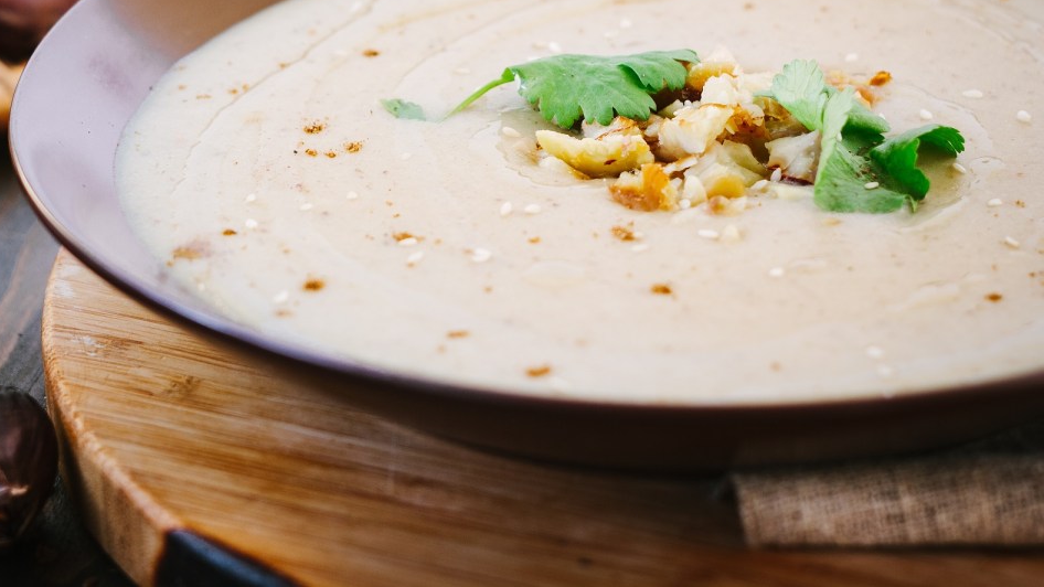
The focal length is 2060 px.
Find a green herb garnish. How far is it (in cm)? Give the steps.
Position in the image: (594, 85)
Edge pixels: (450, 111), (698, 59)
Apparent span = sqrt((698 - 450)^2 + (111 - 59)^2) = 253 px
Physical span ≈ 4.5 cm
Depth = focal length * physical span / apparent span = 2060 * 4.5 / 253 = 36.6 cm
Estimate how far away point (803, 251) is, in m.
0.33
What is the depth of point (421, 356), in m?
0.31
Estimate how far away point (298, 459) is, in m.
0.33
